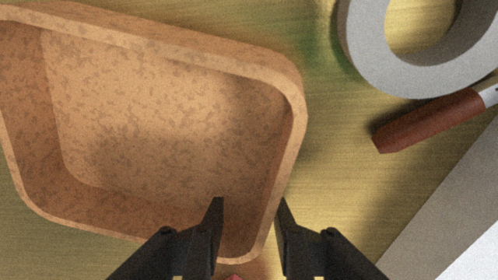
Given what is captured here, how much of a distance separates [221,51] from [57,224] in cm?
18.3

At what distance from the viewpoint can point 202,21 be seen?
110 millimetres

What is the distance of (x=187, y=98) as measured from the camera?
0.125 m

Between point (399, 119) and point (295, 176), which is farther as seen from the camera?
point (295, 176)

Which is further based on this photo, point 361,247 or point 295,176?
point 361,247

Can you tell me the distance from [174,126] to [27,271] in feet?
0.699

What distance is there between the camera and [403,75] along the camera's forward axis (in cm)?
9.3

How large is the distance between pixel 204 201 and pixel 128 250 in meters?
0.084

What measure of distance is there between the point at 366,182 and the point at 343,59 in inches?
2.61

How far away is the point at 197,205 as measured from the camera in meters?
0.158

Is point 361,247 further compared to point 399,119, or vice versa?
point 361,247

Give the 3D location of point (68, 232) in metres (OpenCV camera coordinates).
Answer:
(-0.130, 0.066, 0.192)

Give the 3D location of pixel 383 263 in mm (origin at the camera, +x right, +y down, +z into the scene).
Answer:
(82, 74, 161)

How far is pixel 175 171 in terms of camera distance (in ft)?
0.484

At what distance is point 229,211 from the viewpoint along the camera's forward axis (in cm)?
15.8

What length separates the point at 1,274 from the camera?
233mm

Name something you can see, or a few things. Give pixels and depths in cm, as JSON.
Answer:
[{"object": "plug", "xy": [437, 116], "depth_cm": 10.6}, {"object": "tray", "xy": [145, 124], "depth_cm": 13.5}]

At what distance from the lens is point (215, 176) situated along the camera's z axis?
146 mm
